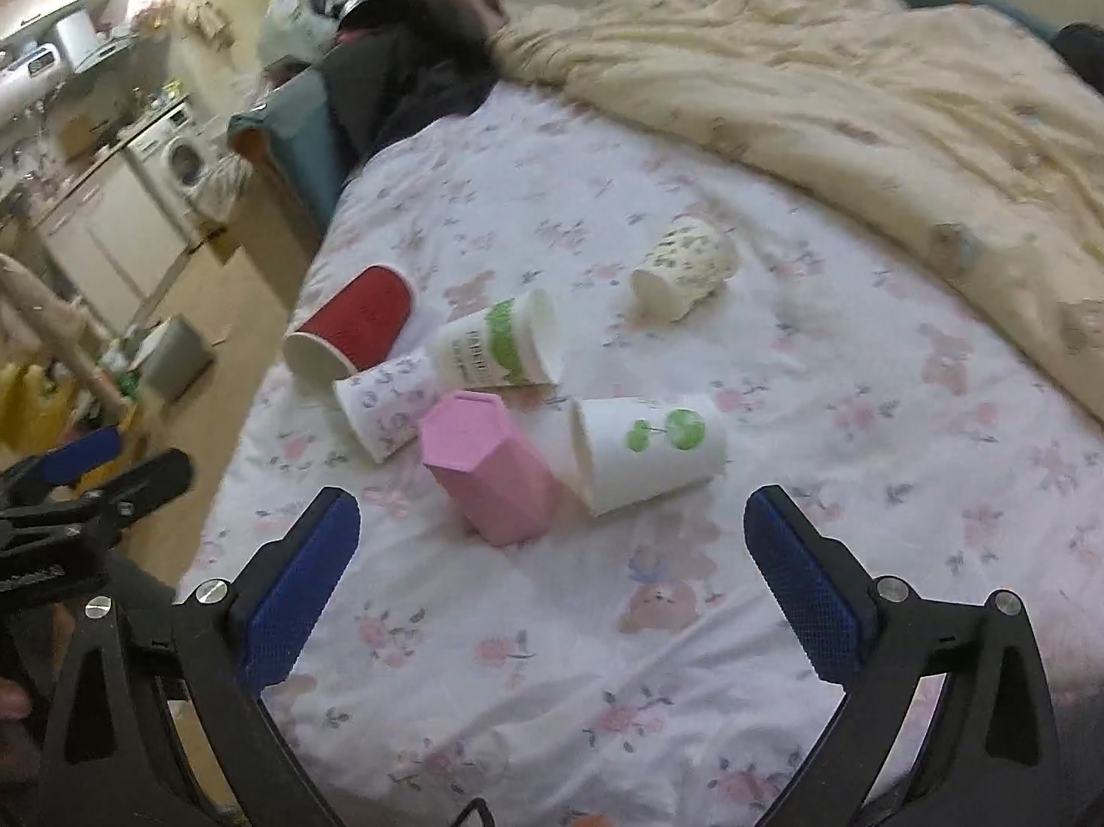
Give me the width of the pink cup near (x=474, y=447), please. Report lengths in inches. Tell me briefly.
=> The real-world width of the pink cup near (x=474, y=447) is close to 2.1 in.
